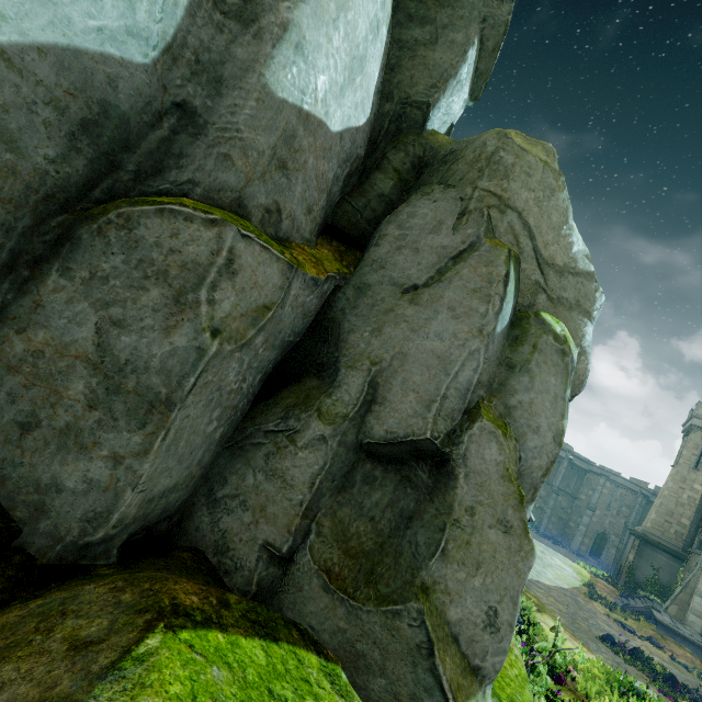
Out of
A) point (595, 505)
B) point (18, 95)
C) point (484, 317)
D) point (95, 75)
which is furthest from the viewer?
point (595, 505)

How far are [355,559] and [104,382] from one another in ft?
10.6

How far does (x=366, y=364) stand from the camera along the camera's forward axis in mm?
4605

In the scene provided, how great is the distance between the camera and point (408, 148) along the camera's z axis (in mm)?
7180

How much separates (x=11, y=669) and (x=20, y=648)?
0.55 ft

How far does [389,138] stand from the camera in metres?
7.33

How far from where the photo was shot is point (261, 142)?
13.4ft

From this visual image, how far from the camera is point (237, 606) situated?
8.51 ft

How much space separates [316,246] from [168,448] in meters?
4.13

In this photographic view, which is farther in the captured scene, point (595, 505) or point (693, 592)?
point (595, 505)

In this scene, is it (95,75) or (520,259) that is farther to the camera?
(520,259)

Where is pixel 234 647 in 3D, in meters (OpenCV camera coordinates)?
(-0.74, 1.87, 2.22)

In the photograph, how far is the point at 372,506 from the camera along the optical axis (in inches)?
173

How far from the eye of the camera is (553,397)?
4.59 m

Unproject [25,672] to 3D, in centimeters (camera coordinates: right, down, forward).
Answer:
(-185, 183, 200)

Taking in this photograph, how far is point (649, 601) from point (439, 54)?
34.2m

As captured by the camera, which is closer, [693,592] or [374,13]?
[374,13]

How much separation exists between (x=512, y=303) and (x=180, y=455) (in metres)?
4.57

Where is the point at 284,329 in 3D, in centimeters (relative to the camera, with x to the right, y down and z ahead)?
(-87, -28, 461)

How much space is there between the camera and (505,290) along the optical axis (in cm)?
466

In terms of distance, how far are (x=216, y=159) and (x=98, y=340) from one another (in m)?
2.26

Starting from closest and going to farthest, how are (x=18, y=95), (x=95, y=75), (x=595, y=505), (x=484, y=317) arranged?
(x=18, y=95), (x=95, y=75), (x=484, y=317), (x=595, y=505)

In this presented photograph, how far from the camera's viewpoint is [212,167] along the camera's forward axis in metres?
3.85
